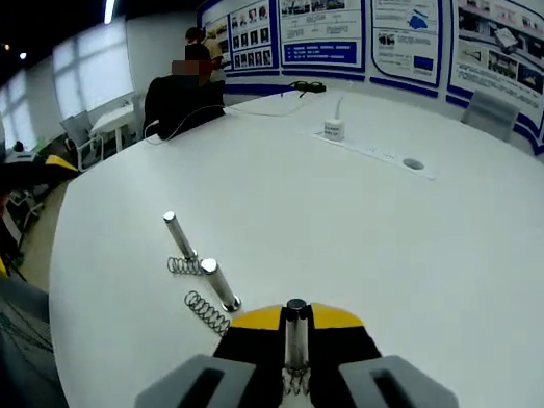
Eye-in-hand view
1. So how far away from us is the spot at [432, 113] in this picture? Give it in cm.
63.8 cm
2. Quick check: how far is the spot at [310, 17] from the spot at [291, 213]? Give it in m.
2.620 m
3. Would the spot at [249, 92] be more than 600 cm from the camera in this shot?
no
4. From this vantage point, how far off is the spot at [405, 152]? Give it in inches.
14.3 in
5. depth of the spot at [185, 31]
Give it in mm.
3274 mm
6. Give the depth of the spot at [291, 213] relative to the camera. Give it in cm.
25.8 cm
